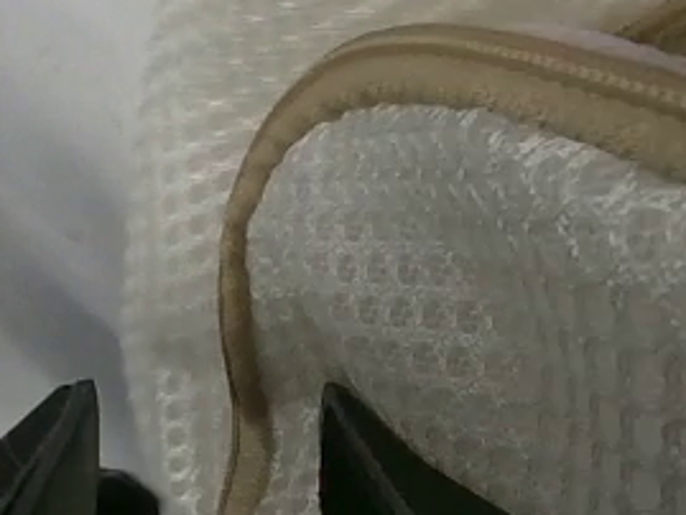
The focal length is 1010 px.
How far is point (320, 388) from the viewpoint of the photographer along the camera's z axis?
137 millimetres

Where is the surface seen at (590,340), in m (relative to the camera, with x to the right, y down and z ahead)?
(0.022, 0.008, 0.095)

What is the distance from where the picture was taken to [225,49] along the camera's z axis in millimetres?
134

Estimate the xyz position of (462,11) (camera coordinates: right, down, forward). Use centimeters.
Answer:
(1.2, -2.6, 10.8)

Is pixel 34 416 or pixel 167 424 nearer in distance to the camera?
pixel 34 416

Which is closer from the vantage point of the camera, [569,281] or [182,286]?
[569,281]

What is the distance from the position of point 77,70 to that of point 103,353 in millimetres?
72

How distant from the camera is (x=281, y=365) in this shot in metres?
0.141

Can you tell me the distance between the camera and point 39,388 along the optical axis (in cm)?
27.5

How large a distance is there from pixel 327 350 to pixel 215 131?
34 millimetres

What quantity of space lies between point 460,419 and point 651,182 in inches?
1.58

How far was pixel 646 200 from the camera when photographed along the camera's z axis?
8.7cm

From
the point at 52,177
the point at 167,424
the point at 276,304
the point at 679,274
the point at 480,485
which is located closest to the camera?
the point at 679,274

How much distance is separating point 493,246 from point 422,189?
0.035 ft

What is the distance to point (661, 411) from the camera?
0.090 m

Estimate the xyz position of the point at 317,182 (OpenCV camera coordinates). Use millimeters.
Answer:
(-3, -9, 122)

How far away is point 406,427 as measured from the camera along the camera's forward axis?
0.125 metres

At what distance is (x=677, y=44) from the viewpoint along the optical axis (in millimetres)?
92

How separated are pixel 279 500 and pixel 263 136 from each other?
0.183 ft

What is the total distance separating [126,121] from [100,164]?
0.018 meters

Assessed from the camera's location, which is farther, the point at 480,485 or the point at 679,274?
the point at 480,485

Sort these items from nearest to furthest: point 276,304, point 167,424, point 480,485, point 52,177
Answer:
point 480,485, point 276,304, point 167,424, point 52,177

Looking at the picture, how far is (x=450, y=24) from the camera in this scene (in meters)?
0.110
